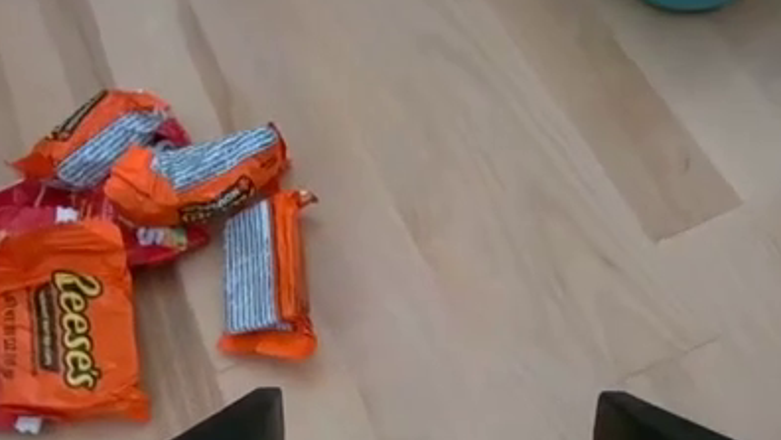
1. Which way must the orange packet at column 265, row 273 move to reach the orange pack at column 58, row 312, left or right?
Left.
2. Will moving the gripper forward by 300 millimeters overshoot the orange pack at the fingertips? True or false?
True.
